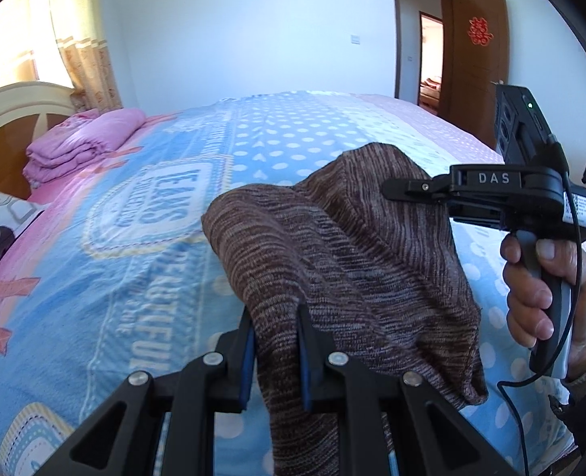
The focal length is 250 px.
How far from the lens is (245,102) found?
3.403 feet

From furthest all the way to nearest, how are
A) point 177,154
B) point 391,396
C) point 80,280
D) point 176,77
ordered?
1. point 176,77
2. point 177,154
3. point 80,280
4. point 391,396

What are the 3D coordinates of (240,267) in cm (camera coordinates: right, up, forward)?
(-2.7, -1.5, 12.7)

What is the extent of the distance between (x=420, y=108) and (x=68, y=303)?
56.50 inches

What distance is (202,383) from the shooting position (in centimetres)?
6.0

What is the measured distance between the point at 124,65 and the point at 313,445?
2446 mm

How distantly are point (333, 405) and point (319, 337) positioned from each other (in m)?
0.030

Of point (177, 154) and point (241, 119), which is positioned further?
point (241, 119)

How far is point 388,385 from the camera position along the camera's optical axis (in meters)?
0.066

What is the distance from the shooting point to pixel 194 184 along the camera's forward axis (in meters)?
0.429

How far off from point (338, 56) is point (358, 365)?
7.797 feet

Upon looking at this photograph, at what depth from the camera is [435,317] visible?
5.52 inches

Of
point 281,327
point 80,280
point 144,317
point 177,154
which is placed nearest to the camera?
point 281,327

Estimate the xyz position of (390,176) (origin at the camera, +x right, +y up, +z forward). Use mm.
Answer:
(82, 52, 193)

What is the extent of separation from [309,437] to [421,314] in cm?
10.8

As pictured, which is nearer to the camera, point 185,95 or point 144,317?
point 144,317

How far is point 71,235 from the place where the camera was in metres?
0.330

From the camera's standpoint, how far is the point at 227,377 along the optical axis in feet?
0.219

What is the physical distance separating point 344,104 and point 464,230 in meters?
0.836

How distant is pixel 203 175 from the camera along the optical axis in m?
0.451

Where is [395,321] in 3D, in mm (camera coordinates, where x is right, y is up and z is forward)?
(68, -53, 144)

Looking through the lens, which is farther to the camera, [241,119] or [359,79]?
[359,79]

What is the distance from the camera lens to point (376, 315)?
14.8 cm
